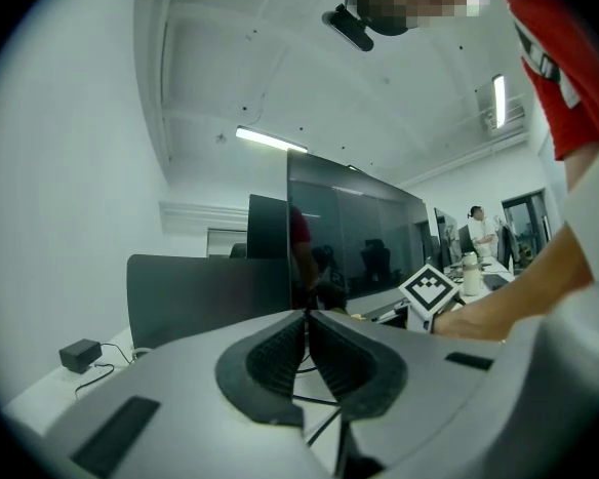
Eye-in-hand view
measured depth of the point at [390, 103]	188 centimetres
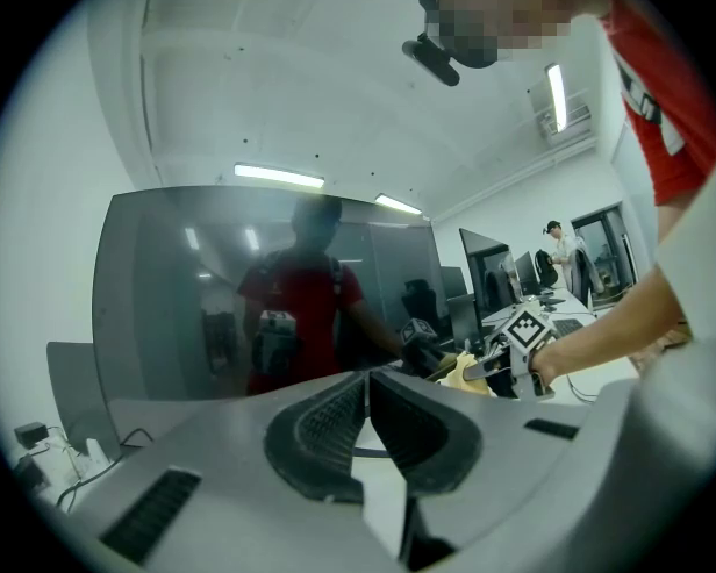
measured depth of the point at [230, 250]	21 centimetres
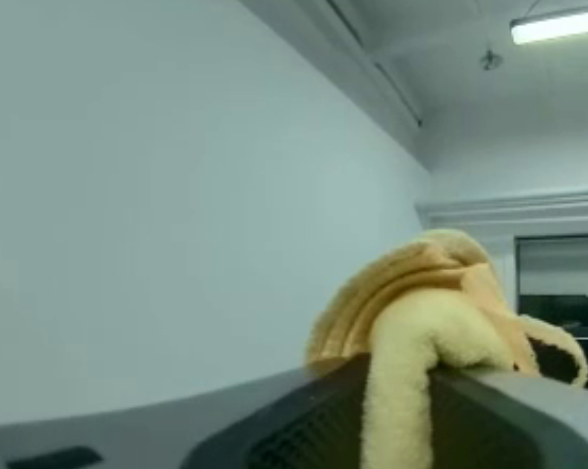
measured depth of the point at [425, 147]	332 centimetres
